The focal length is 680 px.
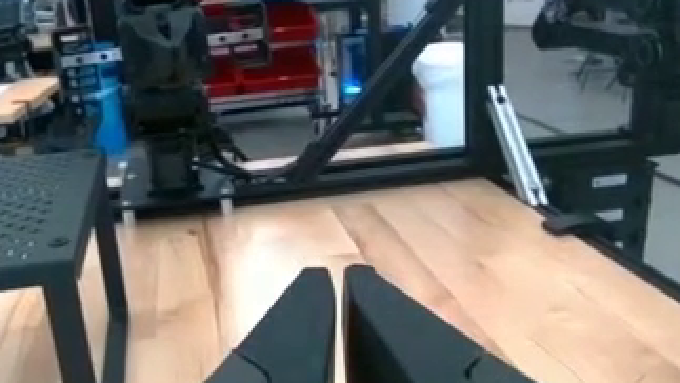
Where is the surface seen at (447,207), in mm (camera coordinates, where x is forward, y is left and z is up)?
(752, -113, -17)

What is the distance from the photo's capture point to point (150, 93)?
697mm

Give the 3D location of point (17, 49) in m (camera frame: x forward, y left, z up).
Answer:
(2.752, 1.361, 0.600)

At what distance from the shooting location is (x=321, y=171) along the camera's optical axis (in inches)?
32.71

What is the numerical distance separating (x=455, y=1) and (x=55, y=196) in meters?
0.535

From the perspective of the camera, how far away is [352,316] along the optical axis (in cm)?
9.5

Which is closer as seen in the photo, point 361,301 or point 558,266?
point 361,301

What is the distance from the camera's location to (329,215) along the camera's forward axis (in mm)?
737

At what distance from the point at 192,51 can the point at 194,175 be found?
18.5 cm

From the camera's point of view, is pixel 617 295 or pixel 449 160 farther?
pixel 449 160

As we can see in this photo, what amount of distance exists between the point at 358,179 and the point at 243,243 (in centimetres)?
19.2

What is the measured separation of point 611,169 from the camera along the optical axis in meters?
0.869

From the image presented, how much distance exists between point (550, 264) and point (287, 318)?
551 mm

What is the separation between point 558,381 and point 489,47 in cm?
45.9

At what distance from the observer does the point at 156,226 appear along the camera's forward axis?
731 millimetres

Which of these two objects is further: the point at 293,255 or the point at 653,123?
the point at 653,123

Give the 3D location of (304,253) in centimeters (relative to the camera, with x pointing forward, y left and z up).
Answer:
(64.5, 3.6, -5.8)

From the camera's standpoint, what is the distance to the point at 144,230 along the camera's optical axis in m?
0.718

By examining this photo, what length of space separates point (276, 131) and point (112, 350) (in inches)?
157.66

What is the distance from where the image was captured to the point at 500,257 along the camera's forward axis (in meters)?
0.619

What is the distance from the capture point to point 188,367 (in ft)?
1.523

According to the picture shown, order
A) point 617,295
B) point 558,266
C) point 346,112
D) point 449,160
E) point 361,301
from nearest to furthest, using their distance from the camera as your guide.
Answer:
point 361,301 < point 617,295 < point 558,266 < point 346,112 < point 449,160

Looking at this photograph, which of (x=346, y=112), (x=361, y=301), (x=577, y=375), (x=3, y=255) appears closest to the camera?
(x=361, y=301)
